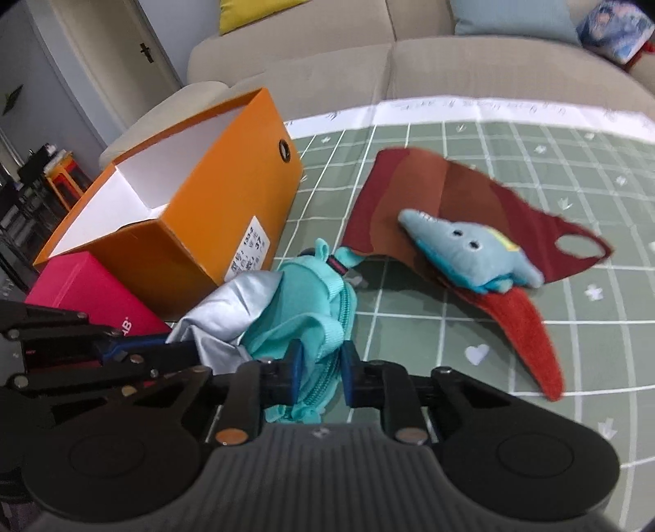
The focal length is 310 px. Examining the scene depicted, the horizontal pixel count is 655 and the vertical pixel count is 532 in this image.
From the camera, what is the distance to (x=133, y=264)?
0.186 metres

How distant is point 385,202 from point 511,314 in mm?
102

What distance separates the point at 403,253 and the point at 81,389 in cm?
17.9

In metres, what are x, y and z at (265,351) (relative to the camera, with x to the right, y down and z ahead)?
(-0.032, 0.041, 0.163)

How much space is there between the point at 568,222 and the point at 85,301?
14.40 inches

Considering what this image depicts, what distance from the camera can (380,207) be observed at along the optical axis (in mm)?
186

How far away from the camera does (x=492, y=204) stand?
0.698ft

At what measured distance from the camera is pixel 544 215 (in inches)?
7.88

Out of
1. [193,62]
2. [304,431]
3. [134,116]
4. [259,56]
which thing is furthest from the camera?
[134,116]

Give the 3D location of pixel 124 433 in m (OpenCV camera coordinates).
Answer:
(-0.047, 0.037, 0.054)

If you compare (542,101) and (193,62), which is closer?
(542,101)

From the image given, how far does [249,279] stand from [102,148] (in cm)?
262.1

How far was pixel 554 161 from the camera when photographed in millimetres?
236

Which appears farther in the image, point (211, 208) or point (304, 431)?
point (211, 208)

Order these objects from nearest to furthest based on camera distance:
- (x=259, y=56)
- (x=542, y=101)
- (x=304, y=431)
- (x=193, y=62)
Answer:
(x=304, y=431), (x=542, y=101), (x=259, y=56), (x=193, y=62)

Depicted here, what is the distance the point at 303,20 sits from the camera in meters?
0.842

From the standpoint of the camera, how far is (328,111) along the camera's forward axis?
0.491 m

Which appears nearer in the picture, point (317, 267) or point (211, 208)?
point (317, 267)

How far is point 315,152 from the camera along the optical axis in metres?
0.378

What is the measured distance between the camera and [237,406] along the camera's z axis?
7.4 cm

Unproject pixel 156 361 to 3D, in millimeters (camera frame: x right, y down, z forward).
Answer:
(-82, 42, 132)

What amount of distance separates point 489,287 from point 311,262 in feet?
0.334

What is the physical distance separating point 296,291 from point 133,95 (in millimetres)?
2884
